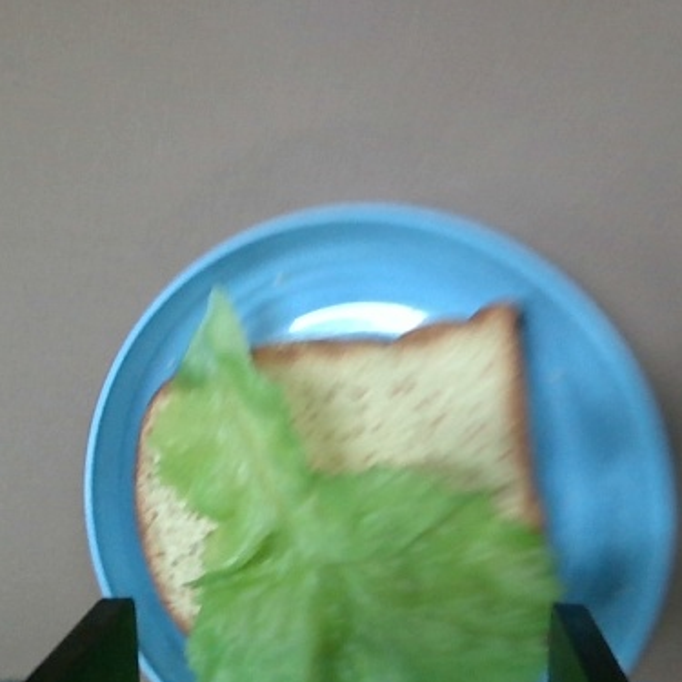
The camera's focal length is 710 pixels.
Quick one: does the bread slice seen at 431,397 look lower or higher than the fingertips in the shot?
higher
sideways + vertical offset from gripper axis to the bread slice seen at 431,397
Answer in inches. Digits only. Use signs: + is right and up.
[0.9, 1.6]
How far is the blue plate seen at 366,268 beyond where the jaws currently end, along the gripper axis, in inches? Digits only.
3.4
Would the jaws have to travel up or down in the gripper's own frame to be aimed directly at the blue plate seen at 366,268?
up
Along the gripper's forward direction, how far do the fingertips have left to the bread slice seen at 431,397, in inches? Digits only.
2.6
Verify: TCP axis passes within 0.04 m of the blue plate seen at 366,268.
no
